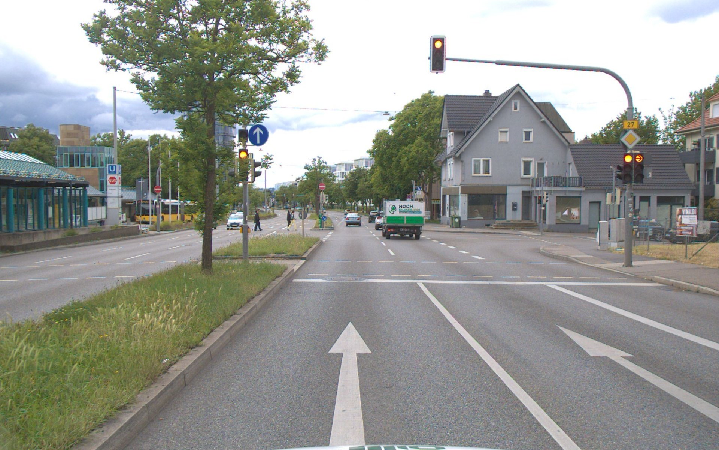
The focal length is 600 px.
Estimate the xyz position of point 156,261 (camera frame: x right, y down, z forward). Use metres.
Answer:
(-6.87, 1.25, 19.92)

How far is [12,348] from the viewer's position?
527 centimetres

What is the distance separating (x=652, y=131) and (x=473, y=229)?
2362cm

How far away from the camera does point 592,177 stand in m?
50.1

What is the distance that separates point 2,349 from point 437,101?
68.9 m

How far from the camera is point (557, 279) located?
591 inches

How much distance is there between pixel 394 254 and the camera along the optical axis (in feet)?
73.9

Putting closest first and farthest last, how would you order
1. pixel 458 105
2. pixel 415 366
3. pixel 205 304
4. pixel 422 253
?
pixel 415 366 < pixel 205 304 < pixel 422 253 < pixel 458 105

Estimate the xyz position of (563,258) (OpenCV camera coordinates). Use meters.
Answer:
(6.99, 1.27, 21.34)

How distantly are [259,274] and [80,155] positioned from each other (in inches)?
2703

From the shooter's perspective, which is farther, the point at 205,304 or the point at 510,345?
the point at 205,304

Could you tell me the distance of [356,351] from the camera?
22.8ft

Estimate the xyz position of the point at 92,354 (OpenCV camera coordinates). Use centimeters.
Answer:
(-249, 116, 551)

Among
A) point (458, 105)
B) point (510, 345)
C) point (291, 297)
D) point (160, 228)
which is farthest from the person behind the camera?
point (458, 105)

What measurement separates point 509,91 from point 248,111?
44.1 meters

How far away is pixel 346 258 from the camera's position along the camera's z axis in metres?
20.3

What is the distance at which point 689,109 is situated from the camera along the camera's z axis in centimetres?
6406

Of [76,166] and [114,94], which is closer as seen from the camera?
[114,94]

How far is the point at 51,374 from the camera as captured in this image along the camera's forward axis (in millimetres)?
4606

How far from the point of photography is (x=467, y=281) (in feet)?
46.5

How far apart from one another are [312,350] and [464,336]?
2.07 metres

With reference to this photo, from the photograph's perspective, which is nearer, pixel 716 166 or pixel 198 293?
pixel 198 293

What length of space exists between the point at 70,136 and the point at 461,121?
160ft
